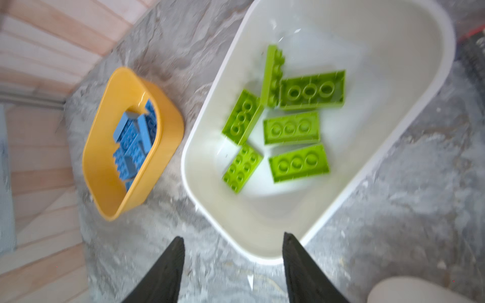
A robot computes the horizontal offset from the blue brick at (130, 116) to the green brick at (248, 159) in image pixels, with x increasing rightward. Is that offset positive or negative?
positive
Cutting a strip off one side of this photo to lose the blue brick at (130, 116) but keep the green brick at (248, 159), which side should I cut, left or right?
left
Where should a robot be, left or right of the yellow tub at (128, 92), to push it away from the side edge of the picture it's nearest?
left
